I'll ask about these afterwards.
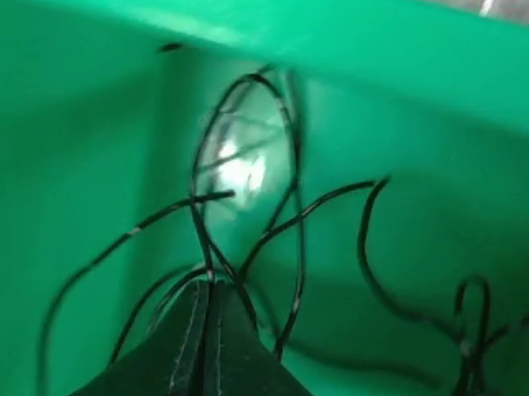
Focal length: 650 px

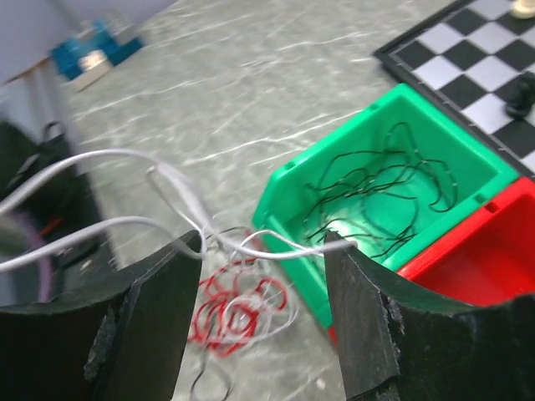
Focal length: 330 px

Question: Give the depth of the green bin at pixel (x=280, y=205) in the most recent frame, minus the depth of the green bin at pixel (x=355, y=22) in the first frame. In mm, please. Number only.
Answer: 239

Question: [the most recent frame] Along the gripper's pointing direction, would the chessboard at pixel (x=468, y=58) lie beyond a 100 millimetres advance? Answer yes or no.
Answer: Yes

